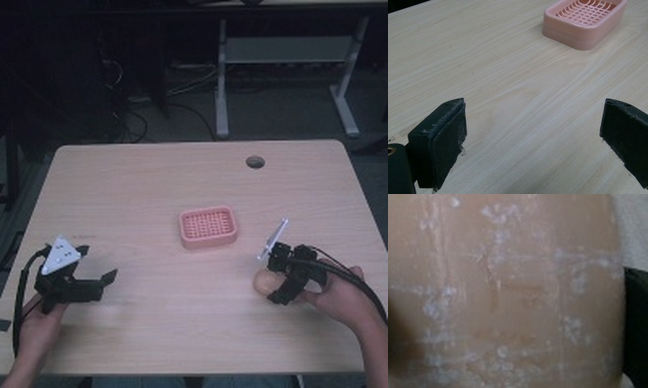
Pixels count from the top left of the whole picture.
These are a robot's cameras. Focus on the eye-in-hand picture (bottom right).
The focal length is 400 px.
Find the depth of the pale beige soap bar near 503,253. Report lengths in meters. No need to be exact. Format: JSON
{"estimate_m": 0.07}
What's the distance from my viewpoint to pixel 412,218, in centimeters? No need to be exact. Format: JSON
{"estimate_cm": 7}
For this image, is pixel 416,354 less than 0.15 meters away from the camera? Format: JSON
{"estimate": true}
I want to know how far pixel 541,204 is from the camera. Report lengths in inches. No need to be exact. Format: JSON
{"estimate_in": 3}
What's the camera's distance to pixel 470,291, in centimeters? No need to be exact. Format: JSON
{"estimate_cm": 7}
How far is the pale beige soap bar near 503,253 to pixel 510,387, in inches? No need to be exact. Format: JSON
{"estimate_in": 1}
